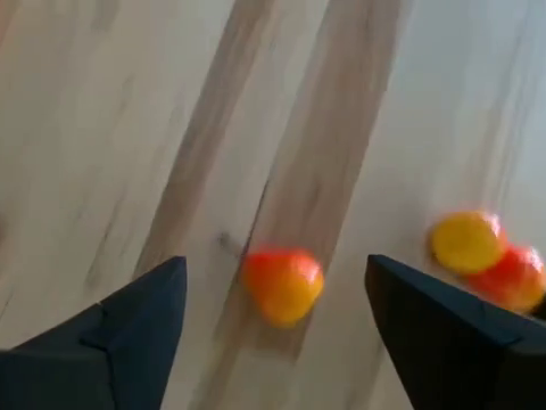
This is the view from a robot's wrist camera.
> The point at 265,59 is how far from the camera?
18.0 cm
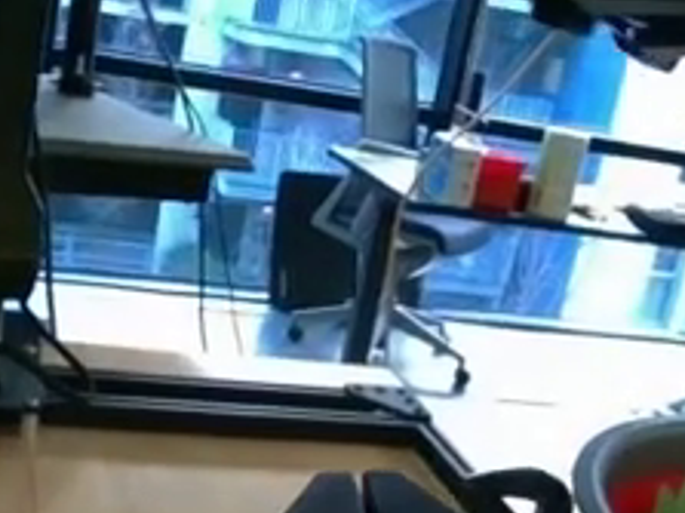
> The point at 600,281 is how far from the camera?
414.7 cm
